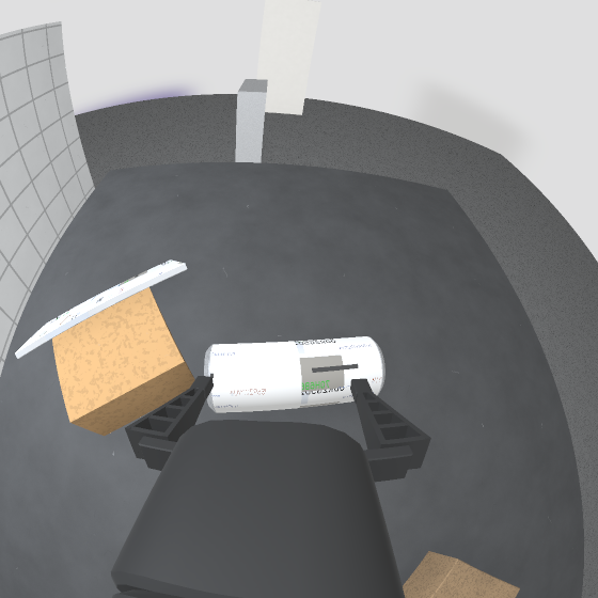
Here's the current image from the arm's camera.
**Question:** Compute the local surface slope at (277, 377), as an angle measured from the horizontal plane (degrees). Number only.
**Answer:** 22

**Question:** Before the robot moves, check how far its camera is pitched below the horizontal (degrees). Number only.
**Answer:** 53

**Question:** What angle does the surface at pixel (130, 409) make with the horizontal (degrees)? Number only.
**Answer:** 90

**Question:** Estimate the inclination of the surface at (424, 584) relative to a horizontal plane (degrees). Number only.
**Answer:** 90

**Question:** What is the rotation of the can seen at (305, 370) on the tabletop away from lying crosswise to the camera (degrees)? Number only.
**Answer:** 8

